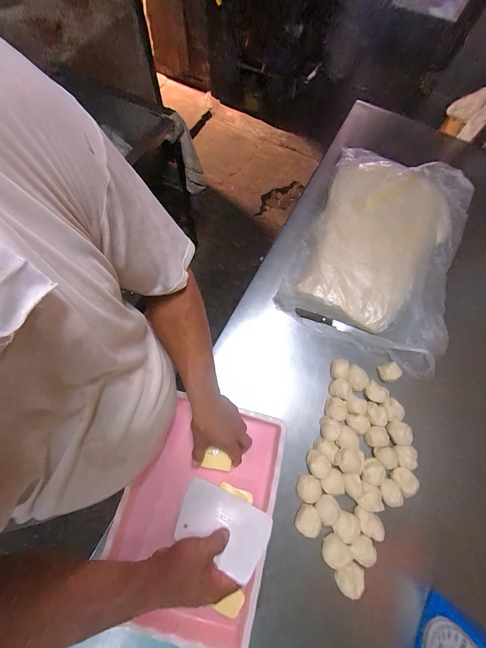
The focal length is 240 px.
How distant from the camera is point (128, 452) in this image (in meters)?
0.297

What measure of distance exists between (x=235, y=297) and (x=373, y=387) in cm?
38.5

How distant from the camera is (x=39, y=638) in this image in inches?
10.02

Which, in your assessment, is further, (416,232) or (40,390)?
(416,232)

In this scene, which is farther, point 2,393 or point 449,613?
point 449,613

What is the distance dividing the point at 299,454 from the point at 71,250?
53.3cm

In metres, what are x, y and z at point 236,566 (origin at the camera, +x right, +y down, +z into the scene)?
(-0.009, 0.345, 0.349)

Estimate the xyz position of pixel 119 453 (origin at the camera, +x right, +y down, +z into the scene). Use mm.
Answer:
(-146, 152, 286)

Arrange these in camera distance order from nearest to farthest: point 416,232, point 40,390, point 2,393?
1. point 2,393
2. point 40,390
3. point 416,232

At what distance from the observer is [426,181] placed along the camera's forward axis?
675 mm

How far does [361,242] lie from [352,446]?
0.485m

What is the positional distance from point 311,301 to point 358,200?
1.122ft

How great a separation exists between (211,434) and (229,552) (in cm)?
16.2

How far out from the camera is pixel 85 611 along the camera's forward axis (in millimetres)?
279

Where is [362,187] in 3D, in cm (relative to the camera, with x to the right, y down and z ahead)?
(34.1, -38.7, 68.9)

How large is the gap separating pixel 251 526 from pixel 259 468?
101 mm

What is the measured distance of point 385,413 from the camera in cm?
52.7

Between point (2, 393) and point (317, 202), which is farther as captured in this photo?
point (317, 202)

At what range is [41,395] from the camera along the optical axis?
0.595ft

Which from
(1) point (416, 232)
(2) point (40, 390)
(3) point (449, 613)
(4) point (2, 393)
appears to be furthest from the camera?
(1) point (416, 232)

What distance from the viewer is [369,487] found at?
48.9cm

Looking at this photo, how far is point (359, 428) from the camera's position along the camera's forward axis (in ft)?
1.681

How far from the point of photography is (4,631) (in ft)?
0.796
